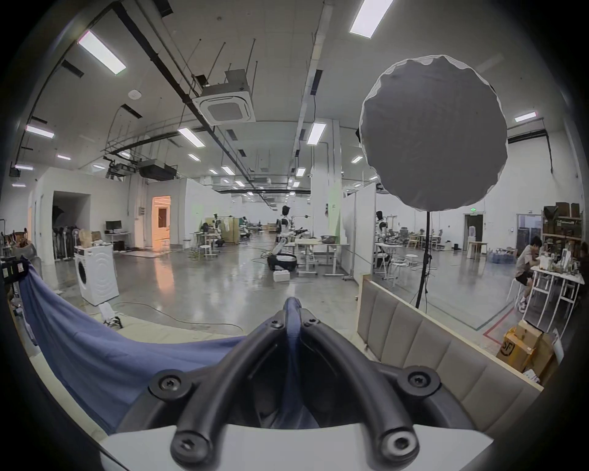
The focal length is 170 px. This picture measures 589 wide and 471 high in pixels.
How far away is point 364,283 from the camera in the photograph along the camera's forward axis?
36.88 inches

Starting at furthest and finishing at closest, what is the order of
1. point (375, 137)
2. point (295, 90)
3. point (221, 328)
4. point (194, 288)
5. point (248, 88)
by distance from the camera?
point (295, 90) > point (194, 288) > point (248, 88) > point (221, 328) > point (375, 137)

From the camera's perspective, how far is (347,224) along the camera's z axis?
3.787 meters

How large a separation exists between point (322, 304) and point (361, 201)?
1.867 meters

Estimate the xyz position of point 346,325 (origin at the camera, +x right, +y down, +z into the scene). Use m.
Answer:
(0.602, 1.045, 1.816)

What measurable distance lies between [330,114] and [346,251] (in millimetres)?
4903

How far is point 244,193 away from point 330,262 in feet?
15.384

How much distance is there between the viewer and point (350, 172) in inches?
304.64

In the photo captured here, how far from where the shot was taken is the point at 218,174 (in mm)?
7149

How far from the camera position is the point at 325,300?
254.8cm

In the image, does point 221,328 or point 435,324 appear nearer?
point 435,324

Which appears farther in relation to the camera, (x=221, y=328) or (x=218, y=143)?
(x=218, y=143)

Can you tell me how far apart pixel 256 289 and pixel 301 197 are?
527.5 centimetres

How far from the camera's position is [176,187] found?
594.3 centimetres

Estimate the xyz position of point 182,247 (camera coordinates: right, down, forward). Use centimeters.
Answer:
(-454.1, 47.1, 608.9)

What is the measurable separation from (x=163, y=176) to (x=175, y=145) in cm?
161.4

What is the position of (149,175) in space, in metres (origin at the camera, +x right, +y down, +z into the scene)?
(-5.878, -2.438, 5.194)

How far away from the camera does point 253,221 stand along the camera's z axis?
7311 millimetres

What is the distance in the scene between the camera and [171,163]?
5870 millimetres

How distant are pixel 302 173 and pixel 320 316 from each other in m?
6.138

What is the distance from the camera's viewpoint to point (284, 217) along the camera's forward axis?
13.486 feet

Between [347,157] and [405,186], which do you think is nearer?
[405,186]

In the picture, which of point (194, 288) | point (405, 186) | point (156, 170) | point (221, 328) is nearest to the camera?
point (405, 186)
